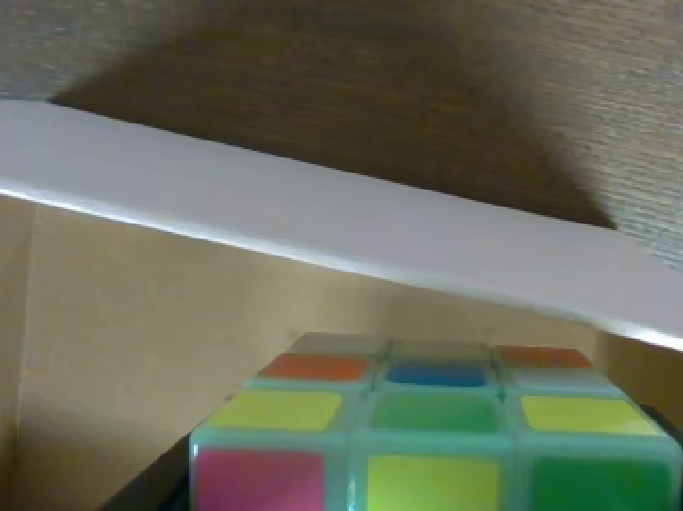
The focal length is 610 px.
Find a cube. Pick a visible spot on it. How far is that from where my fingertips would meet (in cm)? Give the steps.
Where the fingertips would meet: at (406, 447), depth ≈ 9.5 cm
Cube: at (595, 453), depth ≈ 6.8 cm
Ahead = object depth − fingertip depth = 6.8 − 9.5 = -2.7 cm
Right of the fingertips ≈ 2.1 cm
Down from the fingertips ≈ -0.9 cm
Distance = √(ahead² + right² + down²) = √((-2.7)² + 2.1² + (-0.9)²) = 3.5 cm
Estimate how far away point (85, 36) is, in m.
0.188
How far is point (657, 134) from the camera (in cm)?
18.3
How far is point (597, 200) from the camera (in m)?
0.188
